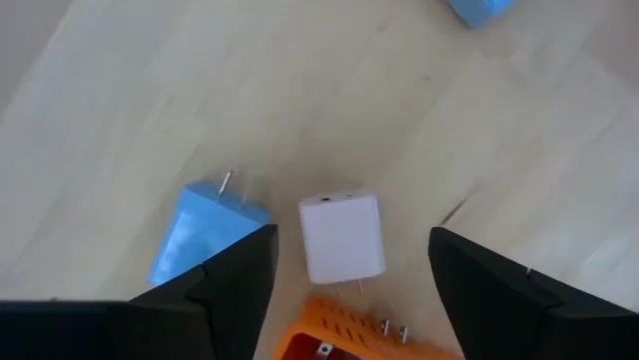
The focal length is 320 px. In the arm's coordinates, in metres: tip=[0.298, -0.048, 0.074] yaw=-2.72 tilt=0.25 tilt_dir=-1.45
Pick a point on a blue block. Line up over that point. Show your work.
Blue block: at (214, 220)
Spot straight below the gripper: (335, 209)
Offset right in the image ≈ -0.061 m
Offset up in the image ≈ -0.003 m
Image right, in the arm's axes = (cos(yaw), sin(yaw)) = (cos(-2.72), sin(-2.72)) = (-0.912, -0.409)
Image up, in the arm's axes = (-sin(yaw), cos(yaw)) = (0.409, -0.912)
Move = offset right × image right + offset up × image up = -0.061 × (-0.912, -0.409) + (-0.003) × (0.409, -0.912) = (0.054, 0.028) m
New position = tip + move = (0.298, -0.048) + (0.054, 0.028) = (0.352, -0.020) m
Length of the move = √(0.054² + 0.028²) = 0.061 m
Lined up to begin with (within 0.02 m)? 0.061 ≥ 0.02, so no
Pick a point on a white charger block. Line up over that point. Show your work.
White charger block: at (340, 214)
Spot straight below the gripper: (335, 209)
Offset right in the image ≈ 0.002 m
Offset up in the image ≈ -0.002 m
Image right, in the arm's axes = (cos(yaw), sin(yaw)) = (cos(-2.72), sin(-2.72)) = (-0.912, -0.409)
Image up, in the arm's axes = (-sin(yaw), cos(yaw)) = (0.409, -0.912)
Move = offset right × image right + offset up × image up = 0.002 × (-0.912, -0.409) + (-0.002) × (0.409, -0.912) = (-0.003, 0.001) m
New position = tip + move = (0.298, -0.048) + (-0.003, 0.001) = (0.295, -0.047) m
Length of the move = √((-0.003)² + 0.001²) = 0.003 m
Lined up to begin with (within 0.02 m)? 0.003 < 0.02, so yes
